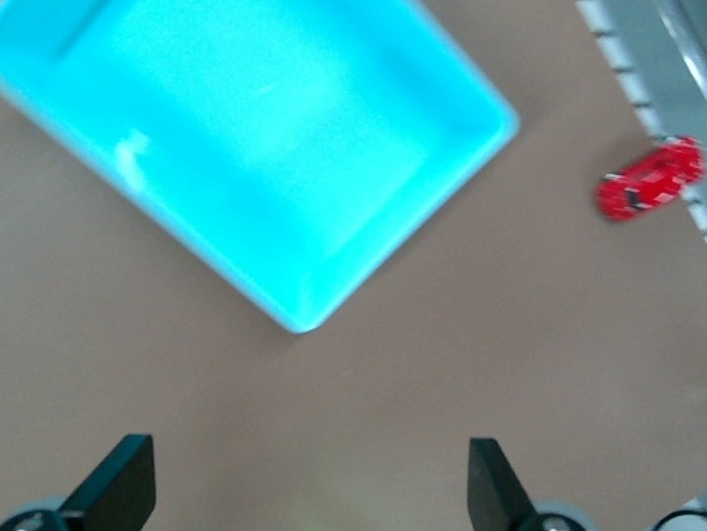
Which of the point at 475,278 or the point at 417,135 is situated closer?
the point at 417,135

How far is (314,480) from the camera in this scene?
61.4 centimetres

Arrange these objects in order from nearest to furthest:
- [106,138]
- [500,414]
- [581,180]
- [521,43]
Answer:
[106,138] < [521,43] < [581,180] < [500,414]

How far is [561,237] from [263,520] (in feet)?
1.511

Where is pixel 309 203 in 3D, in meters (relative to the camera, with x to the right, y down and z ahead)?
(-0.043, -0.059, 0.515)

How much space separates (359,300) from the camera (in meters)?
0.552

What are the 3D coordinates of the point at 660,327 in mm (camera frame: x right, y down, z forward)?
(339, 68, 592)

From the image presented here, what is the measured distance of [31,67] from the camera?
1.362ft

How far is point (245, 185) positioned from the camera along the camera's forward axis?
1.654ft

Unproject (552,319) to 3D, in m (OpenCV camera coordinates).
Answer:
(0.213, 0.057, 0.577)

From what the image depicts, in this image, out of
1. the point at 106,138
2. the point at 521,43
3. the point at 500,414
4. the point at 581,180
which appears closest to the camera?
the point at 106,138

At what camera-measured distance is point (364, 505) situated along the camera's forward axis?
24.82 inches

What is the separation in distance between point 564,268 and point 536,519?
1.605 feet

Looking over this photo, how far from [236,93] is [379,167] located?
0.147 m

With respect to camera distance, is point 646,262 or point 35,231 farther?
point 646,262

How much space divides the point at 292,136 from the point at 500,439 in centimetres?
40.9

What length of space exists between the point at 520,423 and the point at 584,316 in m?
0.142

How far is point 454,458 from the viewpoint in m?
0.621

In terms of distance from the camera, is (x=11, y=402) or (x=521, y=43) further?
(x=11, y=402)

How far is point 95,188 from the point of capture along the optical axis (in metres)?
0.496

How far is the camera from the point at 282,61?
475 millimetres

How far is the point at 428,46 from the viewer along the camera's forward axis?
16.07 inches

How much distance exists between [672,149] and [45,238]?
60.9cm
